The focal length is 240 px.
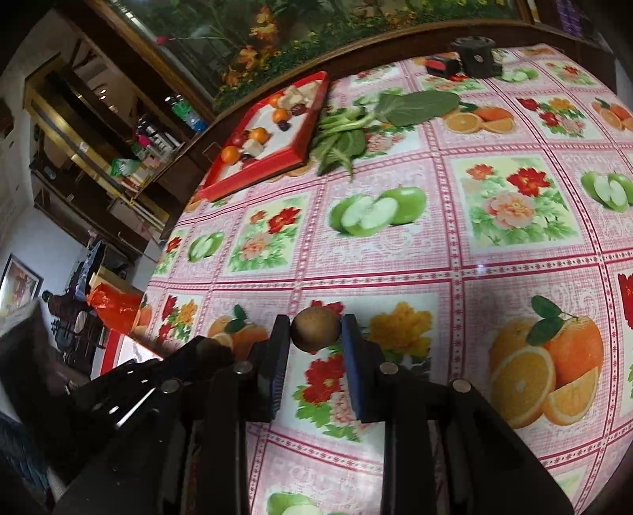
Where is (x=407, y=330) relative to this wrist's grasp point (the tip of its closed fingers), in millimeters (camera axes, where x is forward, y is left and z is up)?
(7, -56, -5)

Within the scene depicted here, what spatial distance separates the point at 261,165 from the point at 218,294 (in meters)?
0.17

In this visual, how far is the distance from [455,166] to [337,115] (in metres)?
0.18

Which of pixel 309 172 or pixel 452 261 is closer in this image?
pixel 452 261

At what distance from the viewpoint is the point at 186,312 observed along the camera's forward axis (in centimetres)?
26.7

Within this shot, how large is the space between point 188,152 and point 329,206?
4.439 ft

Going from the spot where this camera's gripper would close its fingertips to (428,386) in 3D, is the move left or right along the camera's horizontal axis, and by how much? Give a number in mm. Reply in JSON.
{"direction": "right", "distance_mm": 38}

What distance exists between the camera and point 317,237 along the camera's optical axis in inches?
8.44

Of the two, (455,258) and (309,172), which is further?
(309,172)

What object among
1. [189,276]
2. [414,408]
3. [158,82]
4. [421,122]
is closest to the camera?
[414,408]

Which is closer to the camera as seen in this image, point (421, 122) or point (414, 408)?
point (414, 408)

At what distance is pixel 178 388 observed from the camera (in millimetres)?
63

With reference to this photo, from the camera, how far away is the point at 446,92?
233 millimetres

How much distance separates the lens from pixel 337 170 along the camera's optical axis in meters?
0.25

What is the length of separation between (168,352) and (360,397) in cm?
27.5

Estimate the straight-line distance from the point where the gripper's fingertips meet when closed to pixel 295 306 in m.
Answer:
0.06

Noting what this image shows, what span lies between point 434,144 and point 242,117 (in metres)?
1.23

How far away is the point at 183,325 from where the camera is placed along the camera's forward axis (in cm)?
25.8

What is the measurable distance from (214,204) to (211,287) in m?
0.18

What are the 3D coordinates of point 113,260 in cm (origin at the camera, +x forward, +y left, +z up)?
(287.8, 313.9, 0.9)

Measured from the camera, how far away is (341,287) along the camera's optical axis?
0.581ft

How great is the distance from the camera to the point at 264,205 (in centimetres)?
29.2

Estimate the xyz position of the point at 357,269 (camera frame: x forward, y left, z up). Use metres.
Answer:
(0.177, -0.032, -0.006)

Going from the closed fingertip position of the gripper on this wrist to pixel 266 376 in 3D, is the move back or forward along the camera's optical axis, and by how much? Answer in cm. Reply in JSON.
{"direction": "back", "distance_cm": 5.6}

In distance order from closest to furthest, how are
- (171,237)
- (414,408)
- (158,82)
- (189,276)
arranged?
(414,408) → (189,276) → (171,237) → (158,82)

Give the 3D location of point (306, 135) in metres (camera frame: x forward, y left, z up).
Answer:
(0.289, 0.009, 0.164)

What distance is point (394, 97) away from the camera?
0.26 meters
